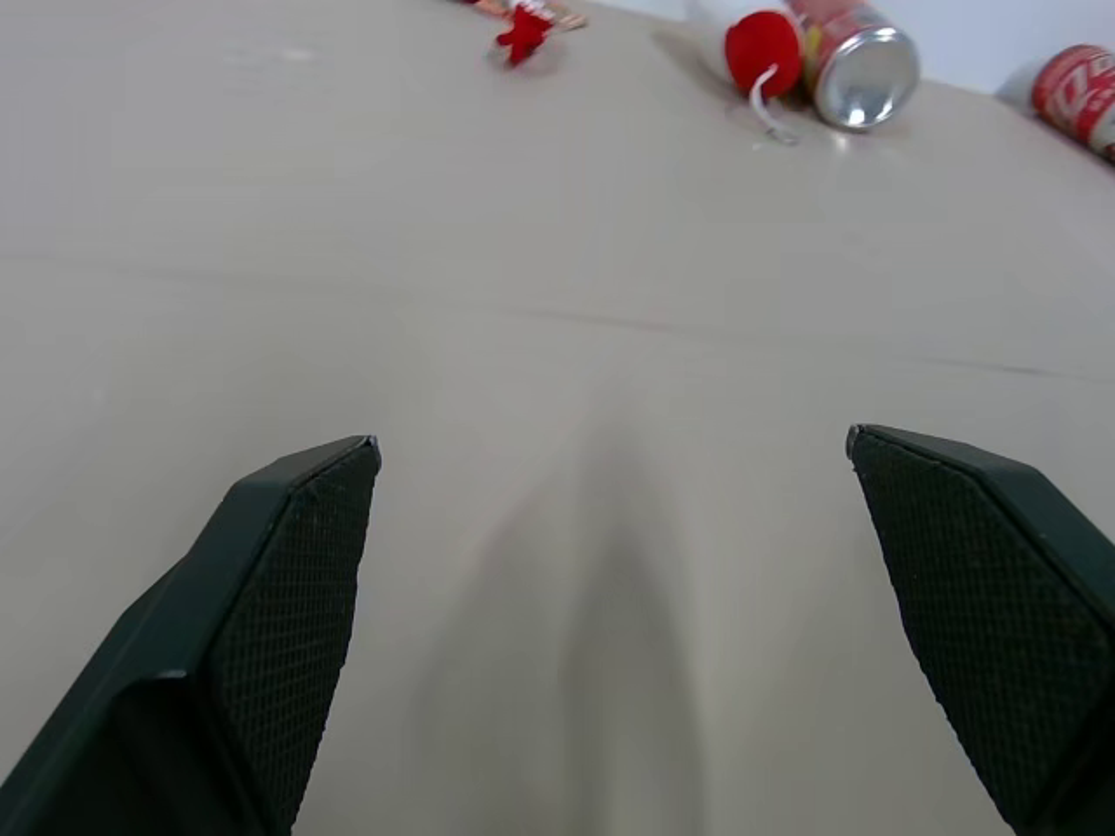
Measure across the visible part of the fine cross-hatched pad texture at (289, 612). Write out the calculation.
Actual size: about 3.4 cm
Edge pixels: (244, 765), (333, 465)
Size in the image = sqrt((333 - 244)^2 + (765 - 465)^2) = 313 px
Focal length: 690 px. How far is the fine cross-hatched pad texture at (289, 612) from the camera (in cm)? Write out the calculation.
Distance = focal length * actual size / size in the image = 690 * 3.4 / 313 = 7.5 cm
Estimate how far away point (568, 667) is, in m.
0.128
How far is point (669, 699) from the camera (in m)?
0.128
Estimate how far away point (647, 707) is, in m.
0.126
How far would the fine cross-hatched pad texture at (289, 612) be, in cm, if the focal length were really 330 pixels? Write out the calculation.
Distance = focal length * actual size / size in the image = 330 * 3.4 / 313 = 3.6 cm
